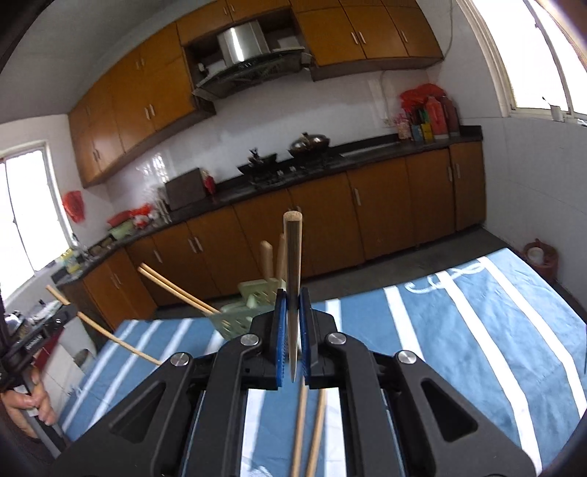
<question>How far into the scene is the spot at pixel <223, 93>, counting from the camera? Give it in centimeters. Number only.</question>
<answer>152.8</answer>
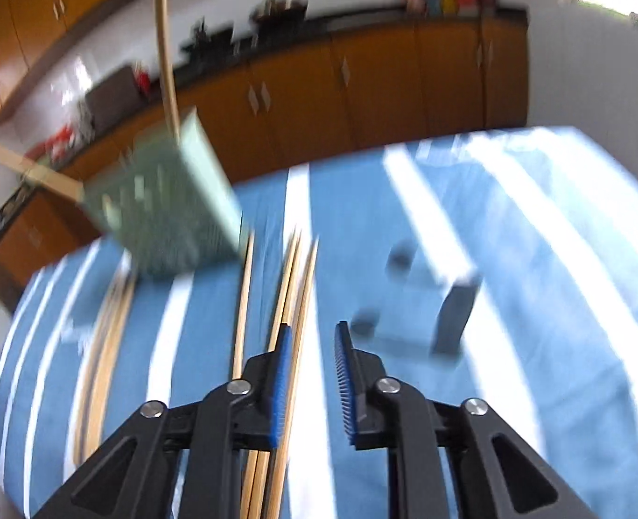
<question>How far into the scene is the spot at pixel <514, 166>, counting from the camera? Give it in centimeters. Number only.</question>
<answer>29.6</answer>
